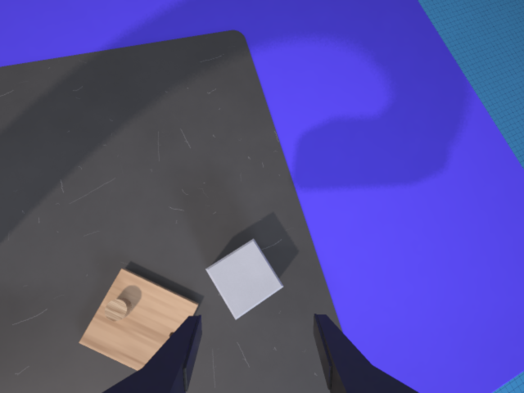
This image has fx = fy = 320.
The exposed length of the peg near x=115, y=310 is 1.5 cm.
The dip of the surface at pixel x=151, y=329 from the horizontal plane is 0°.
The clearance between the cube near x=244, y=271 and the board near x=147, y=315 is 2.1 cm.
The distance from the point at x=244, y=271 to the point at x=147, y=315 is 9.2 cm.
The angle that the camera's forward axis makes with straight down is 16°.
